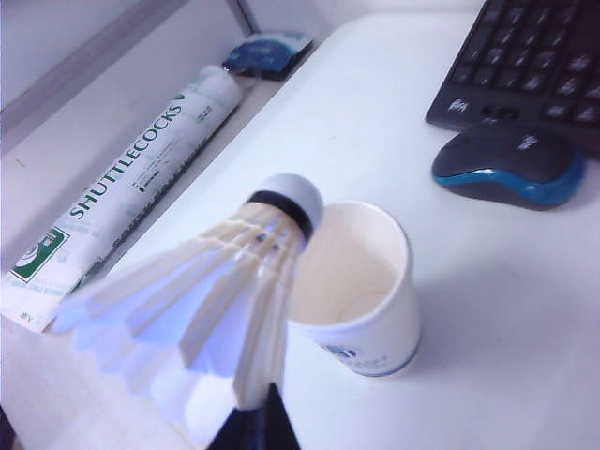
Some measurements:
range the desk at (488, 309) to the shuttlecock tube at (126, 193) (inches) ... 16.1
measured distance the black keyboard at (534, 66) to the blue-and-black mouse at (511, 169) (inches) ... 4.0
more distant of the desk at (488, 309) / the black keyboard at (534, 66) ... black keyboard
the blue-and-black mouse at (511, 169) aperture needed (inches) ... 2.1
